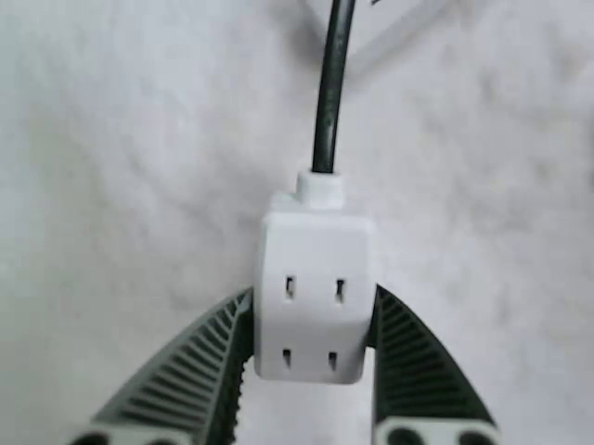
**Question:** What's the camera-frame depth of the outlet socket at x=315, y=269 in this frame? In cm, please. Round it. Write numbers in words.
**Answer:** Ten centimetres.

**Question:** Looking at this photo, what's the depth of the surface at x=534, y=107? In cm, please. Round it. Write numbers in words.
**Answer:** Thirteen centimetres.

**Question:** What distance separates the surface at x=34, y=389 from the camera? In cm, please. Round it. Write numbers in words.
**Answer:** Eighteen centimetres.

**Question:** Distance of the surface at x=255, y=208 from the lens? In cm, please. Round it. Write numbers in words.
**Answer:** Fifteen centimetres.

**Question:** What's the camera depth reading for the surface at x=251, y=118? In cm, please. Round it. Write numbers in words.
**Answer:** Fourteen centimetres.

